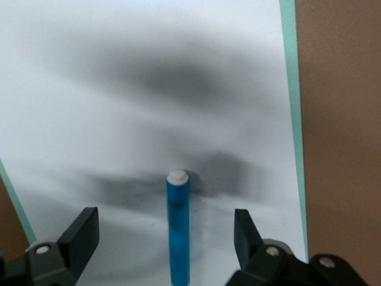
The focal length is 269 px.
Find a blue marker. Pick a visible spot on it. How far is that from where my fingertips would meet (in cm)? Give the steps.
Where the fingertips would meet: pixel (168, 218), depth ≈ 16.4 cm
Blue marker: pixel (178, 225), depth ≈ 19.5 cm
Forward = object depth - fingertip depth = 19.5 - 16.4 = 3.1 cm
Right of the fingertips ≈ 0.5 cm
Down from the fingertips ≈ 1.6 cm
Total distance = sqrt(forward^2 + right^2 + down^2) = sqrt(3.1^2 + 0.5^2 + 1.6^2) = 3.5 cm
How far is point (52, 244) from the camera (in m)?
0.113
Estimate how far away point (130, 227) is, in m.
0.209
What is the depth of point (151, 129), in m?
0.185
